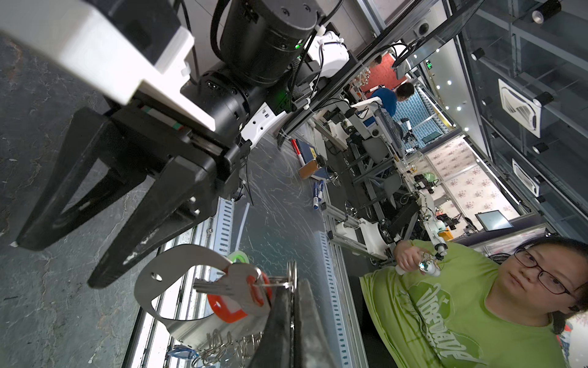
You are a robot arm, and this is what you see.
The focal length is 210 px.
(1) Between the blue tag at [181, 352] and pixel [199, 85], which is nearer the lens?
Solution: Of the blue tag at [181, 352] and pixel [199, 85], the one nearer the lens is pixel [199, 85].
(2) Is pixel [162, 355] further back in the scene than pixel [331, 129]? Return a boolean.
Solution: False
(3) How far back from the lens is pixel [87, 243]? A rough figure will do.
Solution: Measured from the camera, pixel [87, 243] is 29 centimeters away.
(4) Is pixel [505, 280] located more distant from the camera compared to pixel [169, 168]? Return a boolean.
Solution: True
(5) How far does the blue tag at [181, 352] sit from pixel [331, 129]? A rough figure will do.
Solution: The 3D distance between pixel [331, 129] and the blue tag at [181, 352] comes to 123 centimeters.
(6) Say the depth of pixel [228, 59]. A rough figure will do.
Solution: Along the camera's viewing axis, pixel [228, 59] is 16 centimeters out.
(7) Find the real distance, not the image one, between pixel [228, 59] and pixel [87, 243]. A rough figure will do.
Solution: The distance of pixel [228, 59] from pixel [87, 243] is about 33 centimeters.
